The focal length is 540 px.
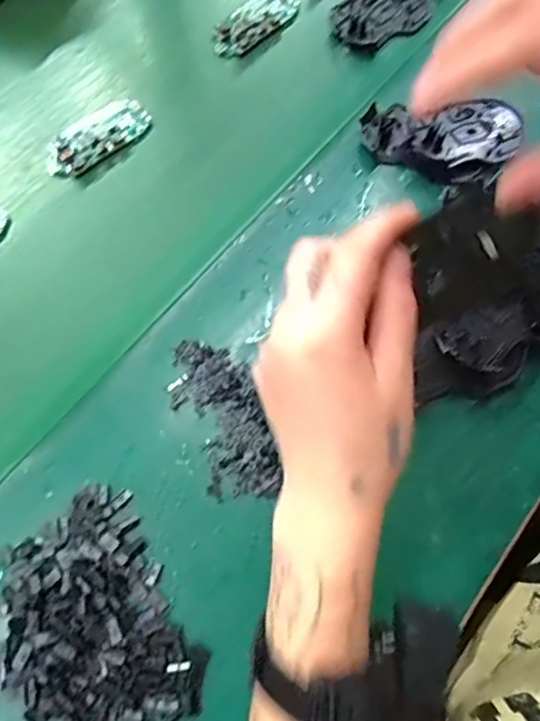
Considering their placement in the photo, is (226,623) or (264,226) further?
(264,226)

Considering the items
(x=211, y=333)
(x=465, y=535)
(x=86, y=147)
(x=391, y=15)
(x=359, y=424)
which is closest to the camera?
(x=359, y=424)

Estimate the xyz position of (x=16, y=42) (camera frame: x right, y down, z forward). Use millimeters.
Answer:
(-276, -346, 596)

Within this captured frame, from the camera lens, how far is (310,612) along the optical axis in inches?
9.32

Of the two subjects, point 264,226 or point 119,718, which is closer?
point 119,718

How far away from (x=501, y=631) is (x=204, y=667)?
192mm

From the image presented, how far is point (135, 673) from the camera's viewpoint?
336mm

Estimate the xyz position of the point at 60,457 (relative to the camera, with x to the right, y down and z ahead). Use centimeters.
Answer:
(-14.9, 6.9, 39.3)

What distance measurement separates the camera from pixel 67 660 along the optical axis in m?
0.33

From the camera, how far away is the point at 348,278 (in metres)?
0.23

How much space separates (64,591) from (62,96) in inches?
17.02

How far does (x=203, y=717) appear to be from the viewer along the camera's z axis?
1.105 ft

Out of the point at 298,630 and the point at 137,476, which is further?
the point at 137,476

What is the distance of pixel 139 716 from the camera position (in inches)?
13.12

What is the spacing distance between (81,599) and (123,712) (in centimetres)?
7.1

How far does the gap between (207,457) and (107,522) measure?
0.08m

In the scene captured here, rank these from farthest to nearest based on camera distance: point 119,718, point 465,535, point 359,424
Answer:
point 465,535
point 119,718
point 359,424

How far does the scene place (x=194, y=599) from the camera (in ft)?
1.18

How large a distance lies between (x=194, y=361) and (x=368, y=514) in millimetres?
210

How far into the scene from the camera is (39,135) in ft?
1.64

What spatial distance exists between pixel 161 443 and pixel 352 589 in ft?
0.65

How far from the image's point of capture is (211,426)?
15.50 inches

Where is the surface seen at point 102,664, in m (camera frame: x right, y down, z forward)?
(-0.101, 0.184, 0.333)
